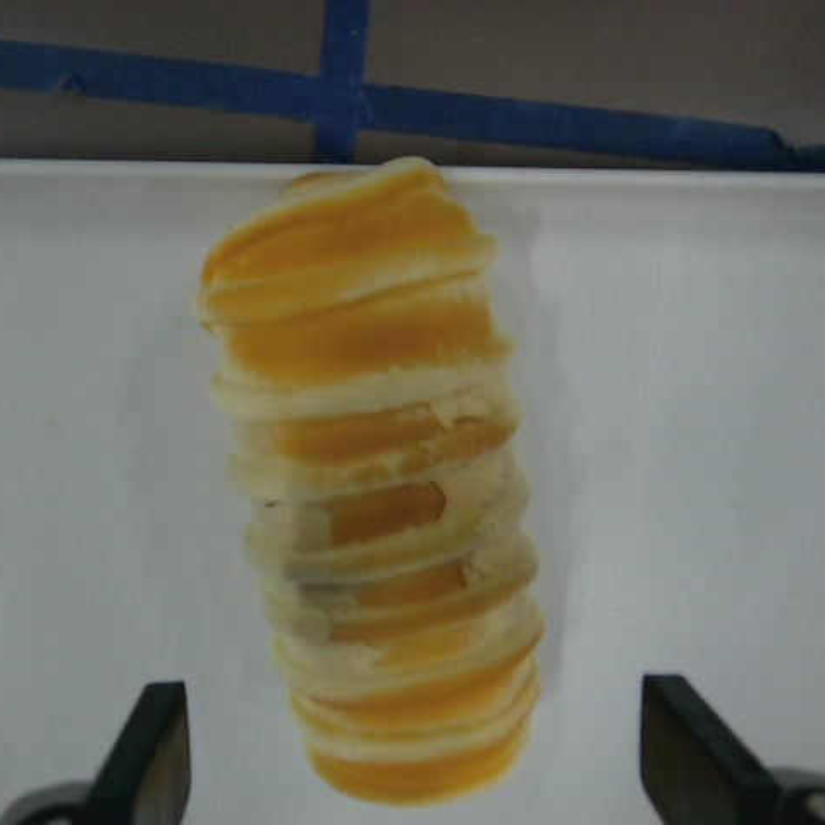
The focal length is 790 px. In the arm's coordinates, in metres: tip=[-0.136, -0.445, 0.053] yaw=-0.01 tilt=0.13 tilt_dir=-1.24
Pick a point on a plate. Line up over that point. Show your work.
Plate: pixel (43, 511)
Spot straight below the gripper: (403, 668)
Error right in the picture ≈ -0.088 m
Error up in the picture ≈ 0.025 m
Picture right, in the arm's axes = (cos(yaw), sin(yaw)) = (cos(-0.01), sin(-0.01)) = (1.000, -0.010)
Picture up, in the arm's axes = (-sin(yaw), cos(yaw)) = (0.010, 1.000)
Move = error right · picture right + error up · picture up = -0.088 · (1.000, -0.010) + 0.025 · (0.010, 1.000) = (-0.088, 0.026) m
New position = tip + move = (-0.136, -0.445) + (-0.088, 0.026) = (-0.224, -0.419) m
Length of the move = √((-0.088)² + 0.026²) = 0.092 m
Already lined up (within 0.02 m)? 0.092 ≥ 0.02, so no
